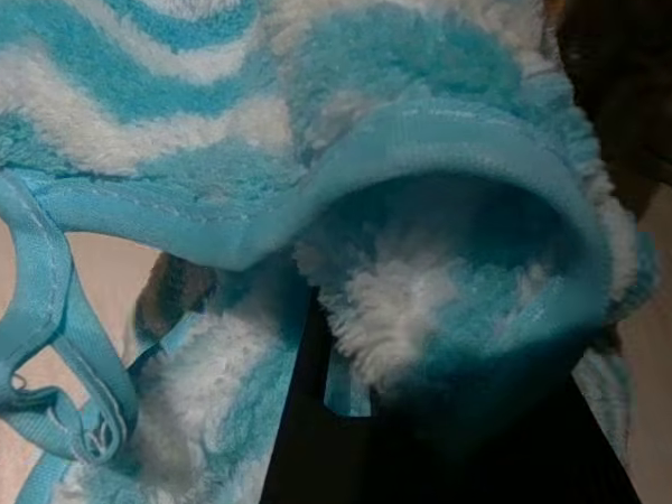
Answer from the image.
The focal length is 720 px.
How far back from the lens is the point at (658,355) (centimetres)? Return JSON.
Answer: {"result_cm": 35.8}
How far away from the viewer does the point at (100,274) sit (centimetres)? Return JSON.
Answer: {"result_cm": 33.6}
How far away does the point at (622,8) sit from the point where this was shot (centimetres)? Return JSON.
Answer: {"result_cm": 23.2}
